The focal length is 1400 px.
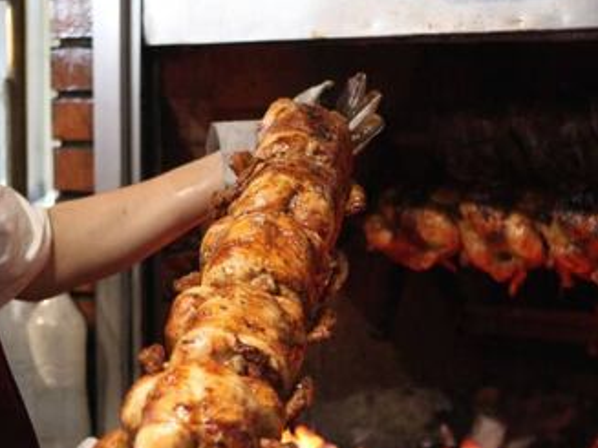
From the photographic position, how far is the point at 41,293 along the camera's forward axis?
8.57 feet

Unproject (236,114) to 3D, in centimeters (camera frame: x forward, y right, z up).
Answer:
(280, -12, 22)

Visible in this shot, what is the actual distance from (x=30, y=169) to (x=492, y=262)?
4.08 ft

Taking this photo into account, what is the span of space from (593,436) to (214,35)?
1.23m

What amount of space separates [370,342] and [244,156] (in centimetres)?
103

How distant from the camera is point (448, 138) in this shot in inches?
110

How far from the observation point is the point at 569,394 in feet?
10.3

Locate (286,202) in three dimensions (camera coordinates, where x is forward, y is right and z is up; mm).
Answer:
(1921, -18, 30)

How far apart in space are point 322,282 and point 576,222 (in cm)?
92

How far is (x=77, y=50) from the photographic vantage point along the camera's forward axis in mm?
2792

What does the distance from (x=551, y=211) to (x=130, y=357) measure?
2.86 feet

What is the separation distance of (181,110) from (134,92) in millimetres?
110

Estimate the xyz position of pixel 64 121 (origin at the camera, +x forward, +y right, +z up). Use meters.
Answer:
(2.85, -0.48, 0.21)

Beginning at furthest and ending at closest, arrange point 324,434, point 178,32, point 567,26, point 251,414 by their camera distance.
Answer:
point 324,434 > point 178,32 > point 567,26 > point 251,414

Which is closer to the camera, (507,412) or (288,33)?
(288,33)

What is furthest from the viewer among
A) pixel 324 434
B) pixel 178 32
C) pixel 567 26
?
pixel 324 434

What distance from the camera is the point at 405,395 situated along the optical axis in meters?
3.07

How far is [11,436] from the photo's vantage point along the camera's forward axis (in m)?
2.20

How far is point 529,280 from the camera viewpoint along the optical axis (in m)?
3.14

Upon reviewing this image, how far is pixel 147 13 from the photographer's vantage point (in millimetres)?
2600

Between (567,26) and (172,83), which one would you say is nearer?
(567,26)

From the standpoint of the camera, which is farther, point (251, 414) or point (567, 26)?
point (567, 26)

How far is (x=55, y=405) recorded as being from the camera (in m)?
2.96
